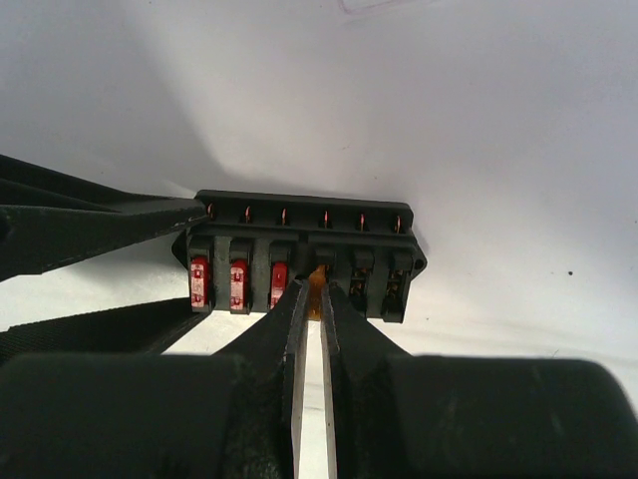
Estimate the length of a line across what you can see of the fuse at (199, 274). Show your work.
Actual size ≈ 2.1 cm
Edge pixels: (199, 256), (199, 307)
Apparent size = 307 − 256 = 51 px
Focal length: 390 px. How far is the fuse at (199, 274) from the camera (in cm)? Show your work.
Depth = focal length × actual size ÷ apparent size = 390 × 2.1 ÷ 51 = 16.1 cm
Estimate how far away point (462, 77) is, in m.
0.152
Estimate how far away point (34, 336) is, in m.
0.143
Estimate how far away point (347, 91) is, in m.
0.154
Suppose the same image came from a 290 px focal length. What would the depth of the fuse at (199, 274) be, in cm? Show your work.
Depth = focal length × actual size ÷ apparent size = 290 × 2.1 ÷ 51 = 11.9 cm
